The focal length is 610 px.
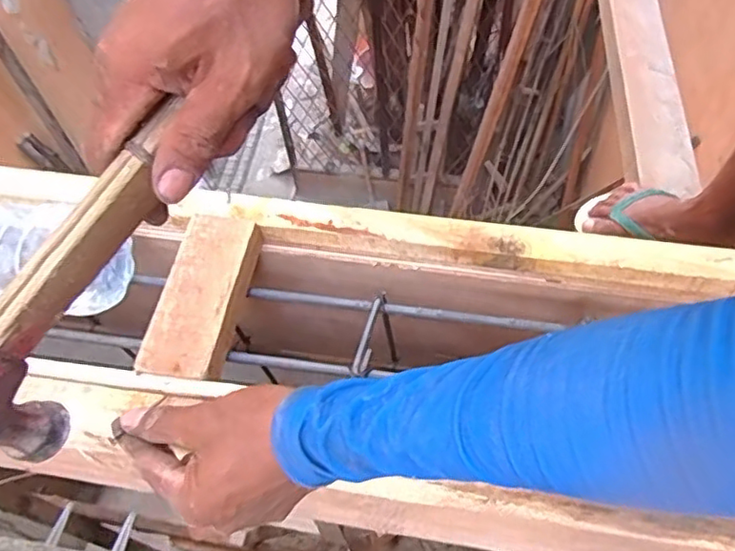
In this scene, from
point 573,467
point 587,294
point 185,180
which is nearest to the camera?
point 573,467

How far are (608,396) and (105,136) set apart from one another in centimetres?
24.2

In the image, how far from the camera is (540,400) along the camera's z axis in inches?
10.48

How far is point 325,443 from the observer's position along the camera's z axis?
1.086ft

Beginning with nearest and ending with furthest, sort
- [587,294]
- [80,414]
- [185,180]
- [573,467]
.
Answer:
[573,467], [185,180], [80,414], [587,294]

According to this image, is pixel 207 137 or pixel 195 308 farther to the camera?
pixel 195 308

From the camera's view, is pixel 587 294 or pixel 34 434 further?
pixel 587 294

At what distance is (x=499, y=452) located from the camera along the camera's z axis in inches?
10.92

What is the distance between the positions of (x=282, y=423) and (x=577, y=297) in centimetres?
27.2

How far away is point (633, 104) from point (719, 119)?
0.98 m

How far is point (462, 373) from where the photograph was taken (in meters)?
0.31

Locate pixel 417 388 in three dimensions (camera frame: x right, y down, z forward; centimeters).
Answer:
(2.6, 5.9, 32.1)

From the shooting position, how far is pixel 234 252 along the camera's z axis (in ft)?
1.61

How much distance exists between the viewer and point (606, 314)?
49.4cm

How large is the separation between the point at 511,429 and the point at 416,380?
6.8 cm

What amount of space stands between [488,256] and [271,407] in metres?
0.22

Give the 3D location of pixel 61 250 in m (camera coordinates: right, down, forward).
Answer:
(-0.131, -0.011, 0.272)

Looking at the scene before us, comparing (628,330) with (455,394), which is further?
(455,394)

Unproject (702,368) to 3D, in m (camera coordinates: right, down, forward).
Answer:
(0.127, 0.035, 0.226)

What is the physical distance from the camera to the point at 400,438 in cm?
30.7

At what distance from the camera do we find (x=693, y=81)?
215.5cm

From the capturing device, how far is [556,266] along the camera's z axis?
481mm

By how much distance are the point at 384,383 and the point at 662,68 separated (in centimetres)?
120.8
